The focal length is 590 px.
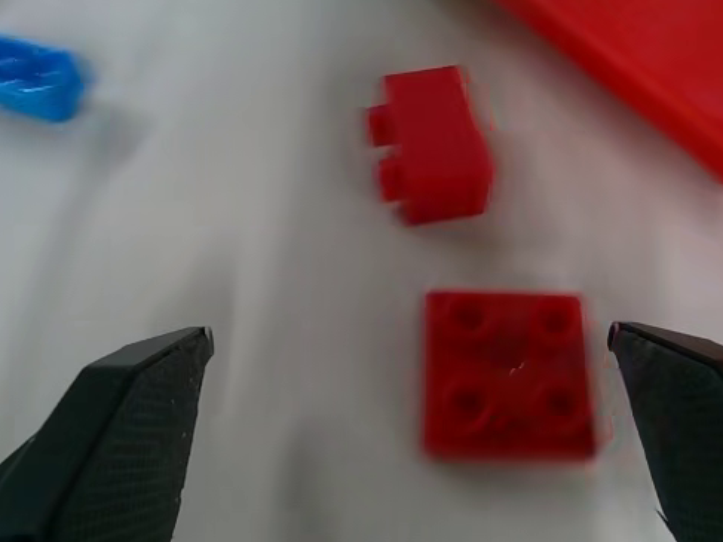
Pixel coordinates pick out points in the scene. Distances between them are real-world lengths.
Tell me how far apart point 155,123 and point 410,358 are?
94mm

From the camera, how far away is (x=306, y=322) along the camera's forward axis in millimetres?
133

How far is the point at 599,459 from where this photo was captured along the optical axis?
0.11 m

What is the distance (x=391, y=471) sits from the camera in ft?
0.38

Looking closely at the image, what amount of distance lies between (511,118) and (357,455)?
0.302 feet

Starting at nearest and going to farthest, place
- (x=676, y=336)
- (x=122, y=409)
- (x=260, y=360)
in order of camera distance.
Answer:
1. (x=122, y=409)
2. (x=676, y=336)
3. (x=260, y=360)

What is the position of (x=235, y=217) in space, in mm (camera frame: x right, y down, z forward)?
(-31, -13, 146)

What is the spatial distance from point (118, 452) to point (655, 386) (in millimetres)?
75

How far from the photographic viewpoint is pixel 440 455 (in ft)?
0.35

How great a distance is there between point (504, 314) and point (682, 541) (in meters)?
0.05

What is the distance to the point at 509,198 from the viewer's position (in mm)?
142

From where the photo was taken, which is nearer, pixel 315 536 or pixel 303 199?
pixel 315 536

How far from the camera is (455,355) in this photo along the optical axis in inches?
4.43

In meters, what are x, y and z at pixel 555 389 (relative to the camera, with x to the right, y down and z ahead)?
(0.036, 0.022, 0.106)

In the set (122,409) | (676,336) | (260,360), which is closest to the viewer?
(122,409)

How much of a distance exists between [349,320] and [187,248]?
4.4 cm

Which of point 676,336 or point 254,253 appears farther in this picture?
point 254,253

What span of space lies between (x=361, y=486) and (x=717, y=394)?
0.226ft

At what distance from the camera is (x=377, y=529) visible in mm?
111

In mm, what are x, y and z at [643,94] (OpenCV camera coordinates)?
(54, -34, 111)

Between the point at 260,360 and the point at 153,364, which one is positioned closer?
the point at 153,364

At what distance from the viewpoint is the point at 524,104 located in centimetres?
15.2

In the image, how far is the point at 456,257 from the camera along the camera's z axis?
136 millimetres
